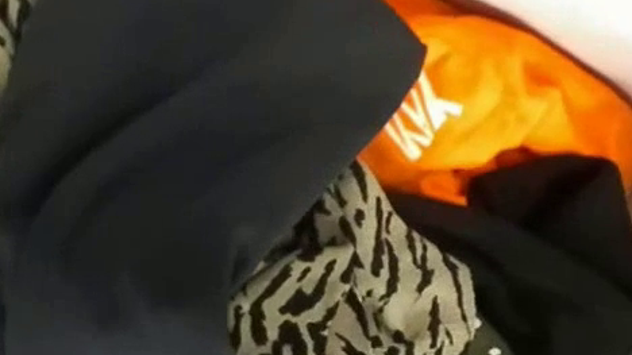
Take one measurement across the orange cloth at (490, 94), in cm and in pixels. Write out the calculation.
Real span ≈ 6.9 cm
Endpoints: (450, 200), (517, 27)
Span in the image = √((517 - 450)² + (200 - 27)²) = 186 px
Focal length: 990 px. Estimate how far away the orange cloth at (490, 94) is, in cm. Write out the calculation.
Distance from the camera = focal length × real span / span in the image = 990 × 6.9 / 186 = 36.7 cm
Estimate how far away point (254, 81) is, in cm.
30.2
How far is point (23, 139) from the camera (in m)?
0.285
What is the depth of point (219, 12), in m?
0.307
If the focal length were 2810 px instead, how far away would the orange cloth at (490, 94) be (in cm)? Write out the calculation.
Distance from the camera = focal length × real span / span in the image = 2810 × 6.9 / 186 = 104.2 cm
